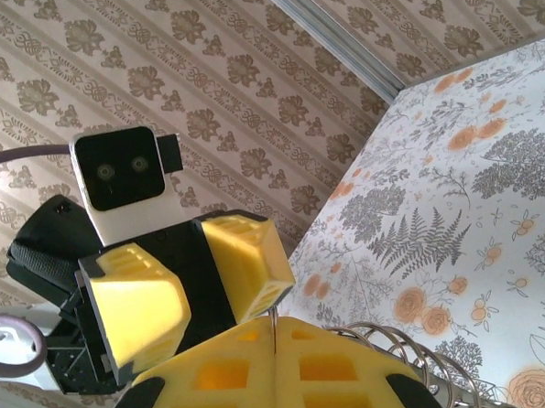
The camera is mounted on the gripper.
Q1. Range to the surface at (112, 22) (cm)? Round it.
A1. Approx. 67 cm.

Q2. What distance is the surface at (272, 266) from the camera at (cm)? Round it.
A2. Approx. 15 cm.

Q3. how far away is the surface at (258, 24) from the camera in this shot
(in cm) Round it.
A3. Approx. 74 cm.

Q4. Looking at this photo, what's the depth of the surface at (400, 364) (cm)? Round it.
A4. Approx. 7 cm.

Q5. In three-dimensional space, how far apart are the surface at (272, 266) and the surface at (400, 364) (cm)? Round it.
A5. Approx. 8 cm.

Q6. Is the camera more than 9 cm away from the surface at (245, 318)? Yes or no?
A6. Yes.

